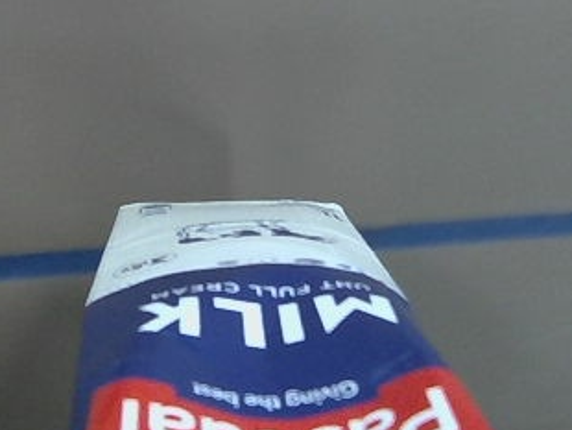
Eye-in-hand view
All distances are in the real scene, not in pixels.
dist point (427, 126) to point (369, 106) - 27 mm
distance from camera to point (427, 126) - 375 mm
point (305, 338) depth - 193 mm
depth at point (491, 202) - 384 mm
